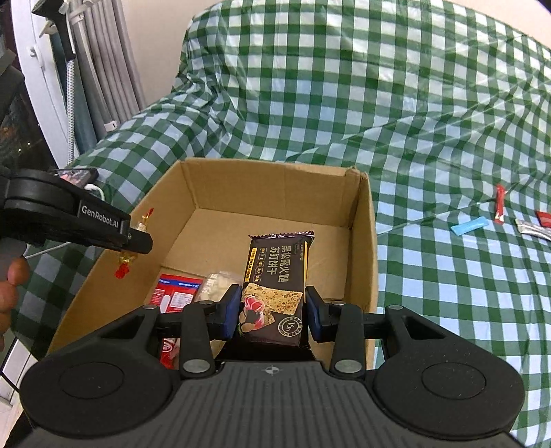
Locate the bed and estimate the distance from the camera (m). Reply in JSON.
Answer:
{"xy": [448, 276], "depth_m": 0.321}

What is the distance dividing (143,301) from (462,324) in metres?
0.434

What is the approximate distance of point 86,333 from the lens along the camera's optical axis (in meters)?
0.203

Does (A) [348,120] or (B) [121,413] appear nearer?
(B) [121,413]

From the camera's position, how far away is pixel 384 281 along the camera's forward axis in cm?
33.4

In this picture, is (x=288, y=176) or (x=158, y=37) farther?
(x=158, y=37)

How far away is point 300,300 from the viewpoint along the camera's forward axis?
0.395 feet

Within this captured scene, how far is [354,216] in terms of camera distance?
1.154ft

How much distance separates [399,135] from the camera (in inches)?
17.47

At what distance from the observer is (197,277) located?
13.12 inches

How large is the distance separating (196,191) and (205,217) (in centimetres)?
4.5

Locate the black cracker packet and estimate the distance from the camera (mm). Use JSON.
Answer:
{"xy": [276, 286], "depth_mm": 129}

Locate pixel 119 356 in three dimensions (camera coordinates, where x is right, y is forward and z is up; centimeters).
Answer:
(-4.1, 5.4, -3.4)

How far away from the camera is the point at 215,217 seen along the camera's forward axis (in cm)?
40.9

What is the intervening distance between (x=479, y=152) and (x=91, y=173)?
0.723 metres

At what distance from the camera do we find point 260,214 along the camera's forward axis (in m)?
0.405

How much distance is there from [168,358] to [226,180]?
258mm

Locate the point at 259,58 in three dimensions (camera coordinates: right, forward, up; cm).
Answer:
(-3.0, 49.5, 39.2)

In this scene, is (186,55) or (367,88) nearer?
(367,88)
